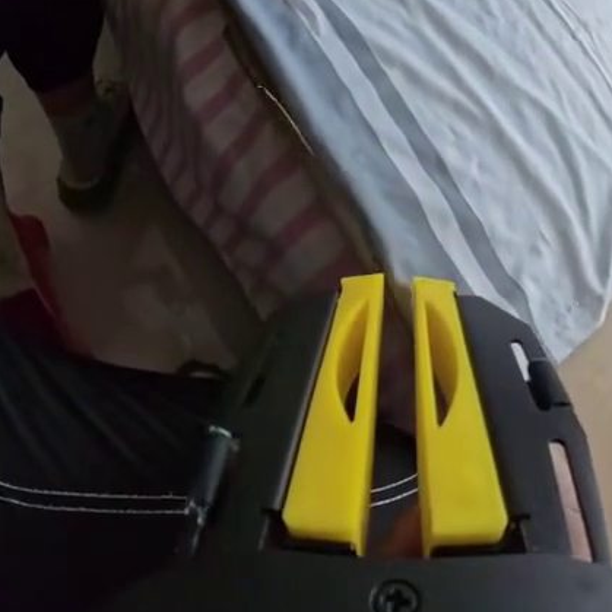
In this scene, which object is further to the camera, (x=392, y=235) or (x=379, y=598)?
(x=392, y=235)

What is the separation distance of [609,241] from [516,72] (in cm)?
17.6

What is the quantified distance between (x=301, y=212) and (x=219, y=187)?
4.18 inches

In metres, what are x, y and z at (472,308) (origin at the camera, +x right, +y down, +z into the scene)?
(0.042, 0.001, 0.097)

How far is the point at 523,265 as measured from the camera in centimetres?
25.9

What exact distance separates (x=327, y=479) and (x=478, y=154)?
0.898 feet

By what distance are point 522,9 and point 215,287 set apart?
0.788 m

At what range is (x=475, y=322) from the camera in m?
0.093

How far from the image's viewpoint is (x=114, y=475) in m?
0.209

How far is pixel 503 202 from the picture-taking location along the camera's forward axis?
0.265 m

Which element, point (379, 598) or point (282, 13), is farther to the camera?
point (282, 13)

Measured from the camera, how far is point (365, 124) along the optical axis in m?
0.252

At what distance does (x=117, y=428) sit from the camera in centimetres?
23.6

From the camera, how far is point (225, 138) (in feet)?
1.029

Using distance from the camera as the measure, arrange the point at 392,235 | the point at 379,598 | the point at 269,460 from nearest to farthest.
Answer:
the point at 379,598 < the point at 269,460 < the point at 392,235

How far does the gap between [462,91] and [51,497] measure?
38.4 cm

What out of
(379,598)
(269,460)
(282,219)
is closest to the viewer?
(379,598)

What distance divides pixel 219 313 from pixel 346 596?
0.896 meters

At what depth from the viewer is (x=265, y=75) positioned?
0.250m

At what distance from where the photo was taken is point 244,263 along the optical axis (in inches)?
15.51

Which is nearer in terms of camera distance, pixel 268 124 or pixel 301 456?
pixel 301 456

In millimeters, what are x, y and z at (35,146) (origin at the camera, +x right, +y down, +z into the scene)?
(-696, -375, 882)

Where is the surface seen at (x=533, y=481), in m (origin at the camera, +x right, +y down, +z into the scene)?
(0.038, 0.031, 0.060)
